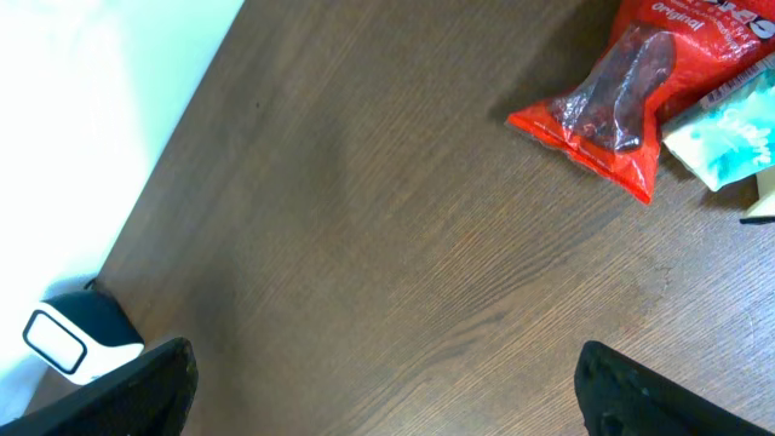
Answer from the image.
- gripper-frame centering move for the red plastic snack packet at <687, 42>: 175 millimeters right; 69 millimeters up
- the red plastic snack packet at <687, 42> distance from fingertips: 259 millimeters
